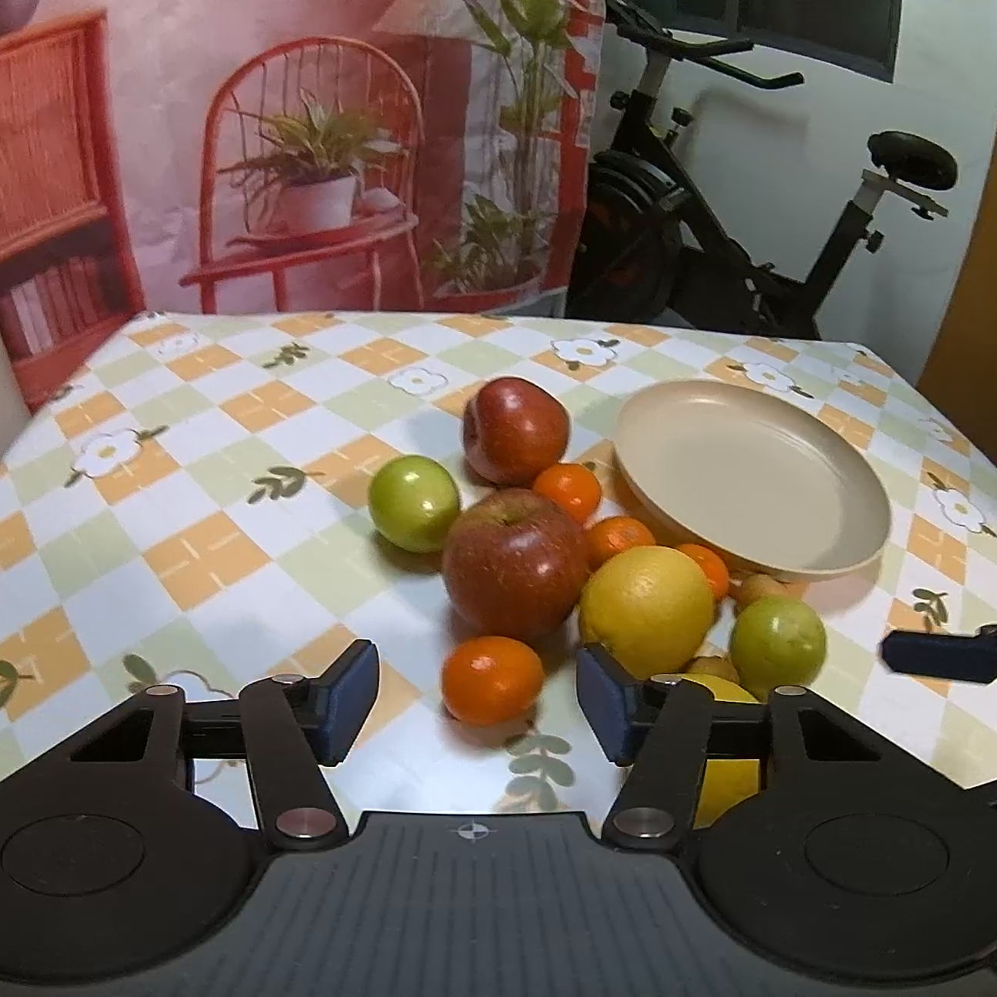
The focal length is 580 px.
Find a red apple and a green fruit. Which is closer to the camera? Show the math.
Red apple: at (514, 551), depth ≈ 22.4 cm
Green fruit: at (411, 496), depth ≈ 27.2 cm
Comparison: 22.4 < 27.2
Answer: red apple
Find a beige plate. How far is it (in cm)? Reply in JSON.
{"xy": [735, 468], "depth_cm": 35.8}
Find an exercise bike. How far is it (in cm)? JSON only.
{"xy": [633, 254], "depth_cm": 130.5}
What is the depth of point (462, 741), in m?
0.219
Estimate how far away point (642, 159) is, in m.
1.163
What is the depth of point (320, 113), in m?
0.702
